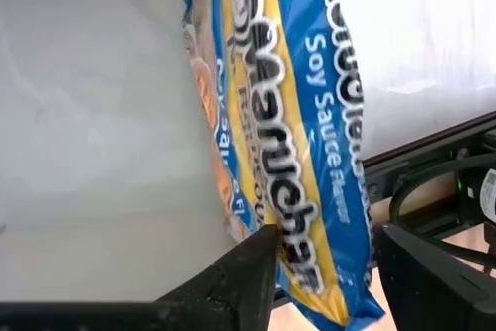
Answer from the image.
Question: Where does the blue-and-yellow Maruchan packet sit relative to the end effector, in its frame, along all three axes?
(A) left: 1 inch; down: 2 inches; forward: 0 inches
(B) left: 1 inch; up: 2 inches; forward: 0 inches
Answer: B

